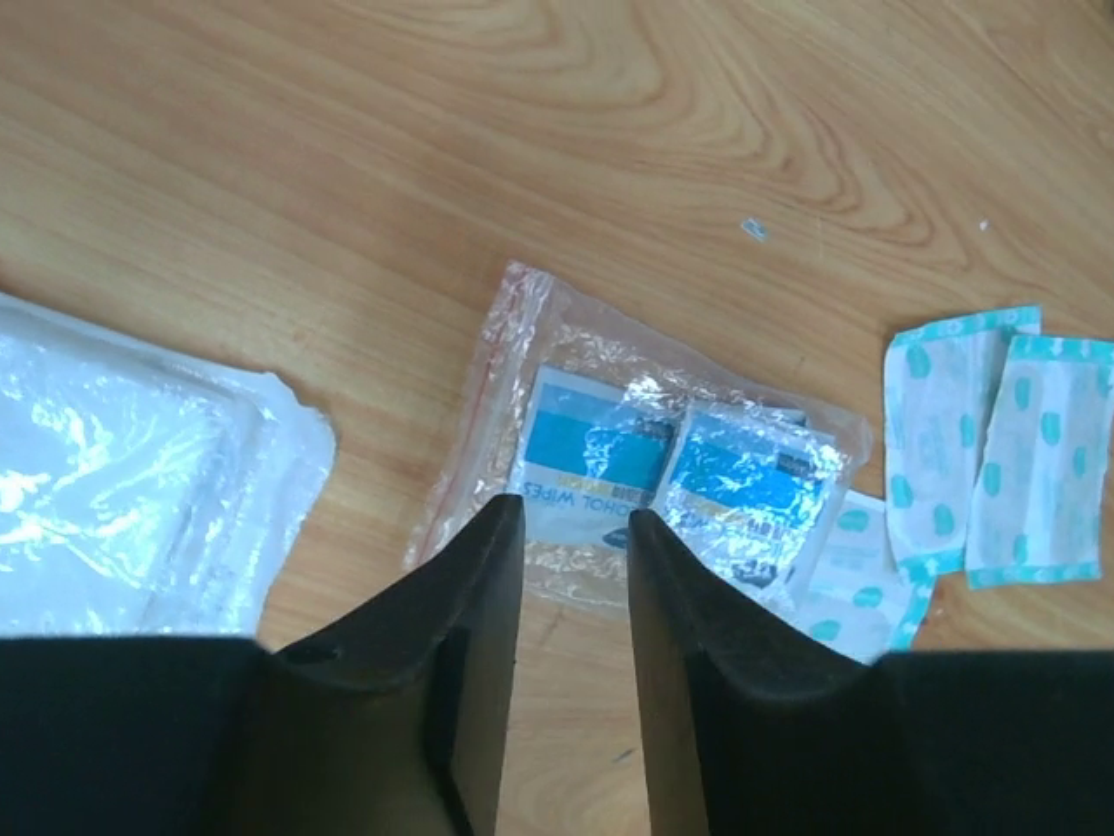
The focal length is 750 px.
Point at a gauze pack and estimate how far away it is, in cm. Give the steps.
Position in the image: (944, 357)
Edges: (894, 554), (971, 316)
Apparent span = sqrt((971 - 894)**2 + (554 - 316)**2) = 250 px
Real span ~ 8.3 cm
Distance from the camera = focal length * real span / apparent span = 750 * 8.3 / 250 = 24.9 cm
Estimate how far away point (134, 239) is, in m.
0.181
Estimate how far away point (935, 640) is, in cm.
27.0
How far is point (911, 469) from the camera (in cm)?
25.0
